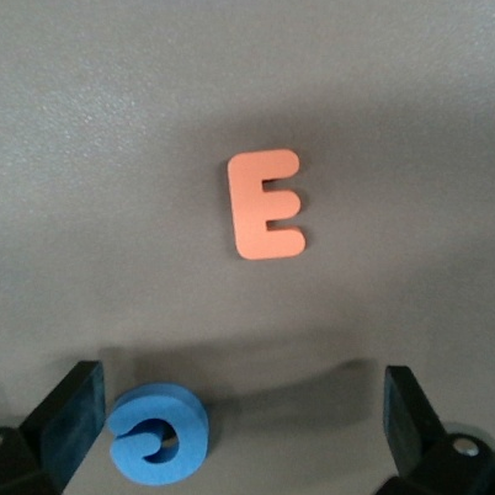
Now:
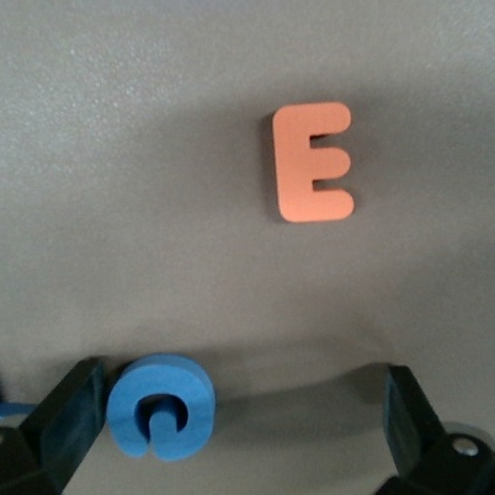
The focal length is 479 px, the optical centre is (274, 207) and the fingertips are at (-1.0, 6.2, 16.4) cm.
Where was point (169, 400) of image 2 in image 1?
[161, 425]
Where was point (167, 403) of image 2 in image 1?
[159, 427]
